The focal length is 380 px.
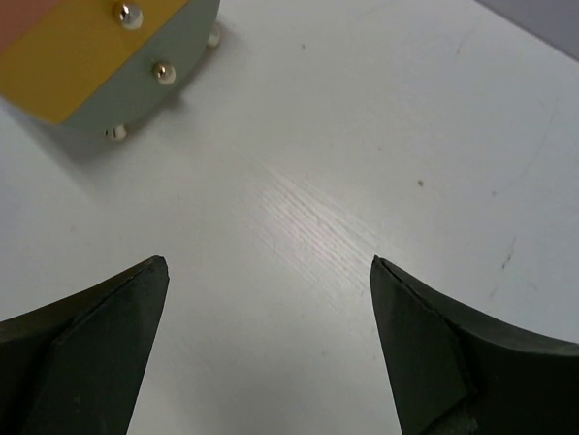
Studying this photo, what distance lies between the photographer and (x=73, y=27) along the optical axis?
0.897 feet

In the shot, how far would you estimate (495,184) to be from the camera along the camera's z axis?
0.388 metres

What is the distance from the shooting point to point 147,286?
126 millimetres

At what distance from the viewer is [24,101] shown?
0.284m

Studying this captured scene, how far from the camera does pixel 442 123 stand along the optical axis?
1.339 ft

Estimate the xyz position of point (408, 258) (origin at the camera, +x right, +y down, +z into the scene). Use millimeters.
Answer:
(118, 41, 378)

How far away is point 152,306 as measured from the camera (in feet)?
0.433

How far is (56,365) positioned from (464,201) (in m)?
0.387

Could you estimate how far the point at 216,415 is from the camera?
1.166 ft

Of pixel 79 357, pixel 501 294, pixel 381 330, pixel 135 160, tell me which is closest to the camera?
pixel 79 357

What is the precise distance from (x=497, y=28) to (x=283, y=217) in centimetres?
32.2

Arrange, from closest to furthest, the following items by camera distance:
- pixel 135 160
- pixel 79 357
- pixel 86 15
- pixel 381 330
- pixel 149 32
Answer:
pixel 79 357 < pixel 381 330 < pixel 86 15 < pixel 149 32 < pixel 135 160

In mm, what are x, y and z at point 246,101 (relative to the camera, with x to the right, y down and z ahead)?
(-49, -132, 432)

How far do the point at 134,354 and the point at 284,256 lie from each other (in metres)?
0.275

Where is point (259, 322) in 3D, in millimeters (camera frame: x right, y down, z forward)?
(-30, 104, 373)

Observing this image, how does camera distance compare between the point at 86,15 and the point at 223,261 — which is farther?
the point at 223,261

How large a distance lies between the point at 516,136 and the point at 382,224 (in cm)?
17.1

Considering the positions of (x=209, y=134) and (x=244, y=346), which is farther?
(x=209, y=134)

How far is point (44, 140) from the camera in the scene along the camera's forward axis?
44.0cm

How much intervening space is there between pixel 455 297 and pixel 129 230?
1.118 ft

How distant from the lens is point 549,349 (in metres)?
0.064

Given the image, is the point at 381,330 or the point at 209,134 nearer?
the point at 381,330

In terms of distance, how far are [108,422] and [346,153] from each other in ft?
1.152
